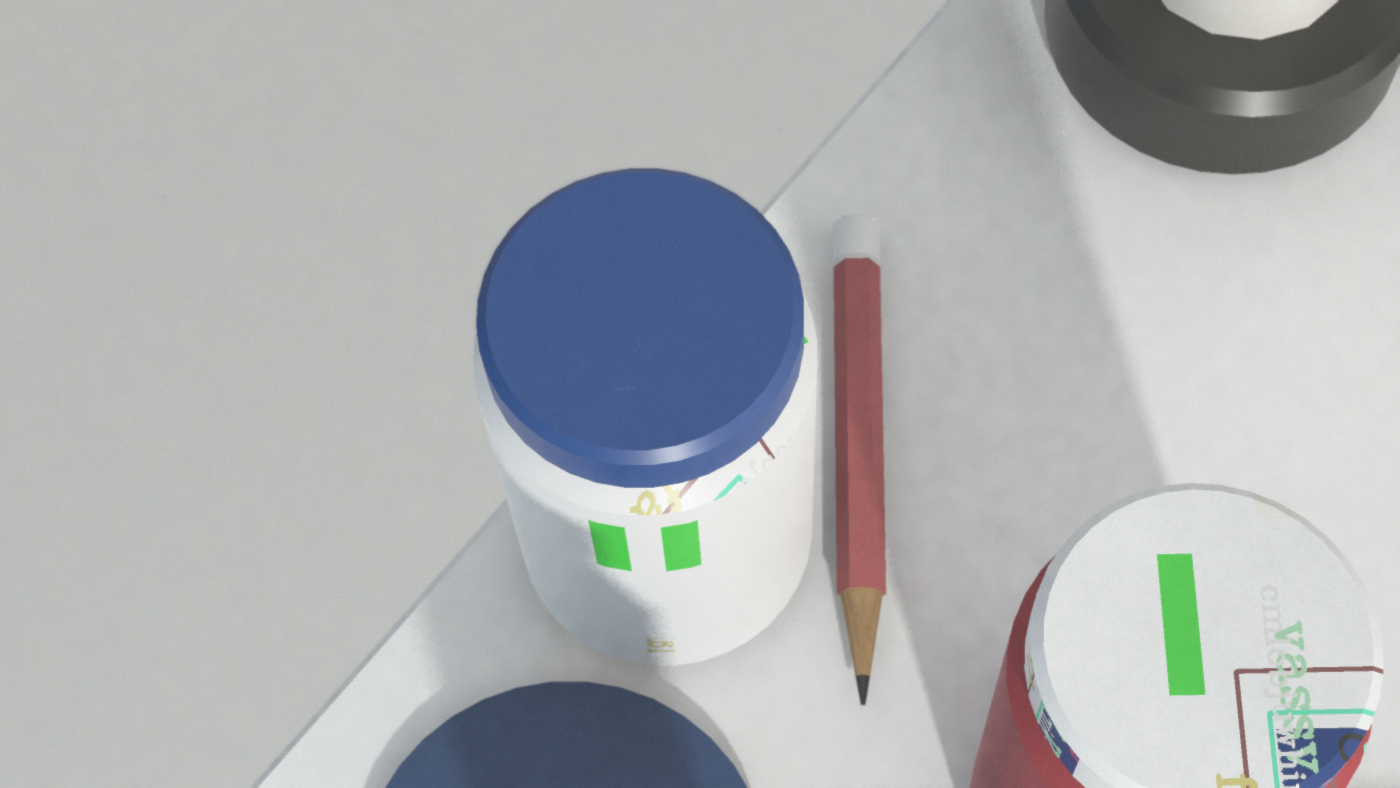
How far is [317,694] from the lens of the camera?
145.5 cm

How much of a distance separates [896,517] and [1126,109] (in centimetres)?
11.0

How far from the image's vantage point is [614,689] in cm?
53.2

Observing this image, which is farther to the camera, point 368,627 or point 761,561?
point 368,627

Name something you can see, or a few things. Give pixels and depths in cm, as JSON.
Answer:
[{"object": "jar", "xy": [1187, 653], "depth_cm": 41.0}]

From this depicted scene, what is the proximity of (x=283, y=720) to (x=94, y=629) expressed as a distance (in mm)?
131

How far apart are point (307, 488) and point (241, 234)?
0.600ft

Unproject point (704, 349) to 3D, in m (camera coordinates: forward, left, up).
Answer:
(0.438, -0.001, 0.008)

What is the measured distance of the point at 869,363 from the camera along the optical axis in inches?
21.80

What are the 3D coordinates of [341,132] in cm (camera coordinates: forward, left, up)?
(160.5, 23.3, 17.0)

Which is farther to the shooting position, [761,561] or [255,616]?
[255,616]

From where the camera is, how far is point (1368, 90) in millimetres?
559

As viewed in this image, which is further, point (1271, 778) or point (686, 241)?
point (686, 241)

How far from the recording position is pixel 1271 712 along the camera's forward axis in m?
0.406

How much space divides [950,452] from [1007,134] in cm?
8.3

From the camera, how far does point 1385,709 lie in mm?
529

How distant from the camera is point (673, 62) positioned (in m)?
1.618

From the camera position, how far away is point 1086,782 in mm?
412
